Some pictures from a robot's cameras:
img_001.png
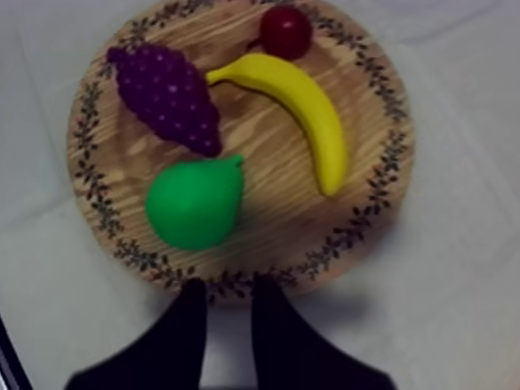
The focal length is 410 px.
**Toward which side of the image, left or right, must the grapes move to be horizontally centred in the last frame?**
right

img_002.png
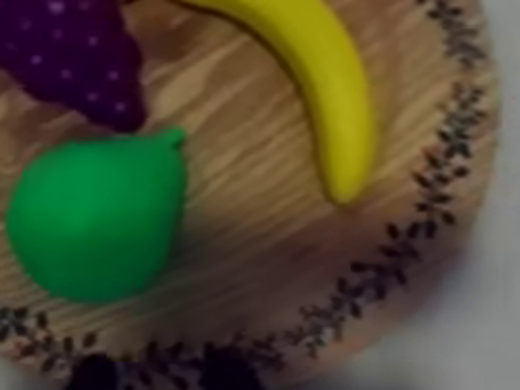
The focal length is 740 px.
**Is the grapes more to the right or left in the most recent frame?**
left

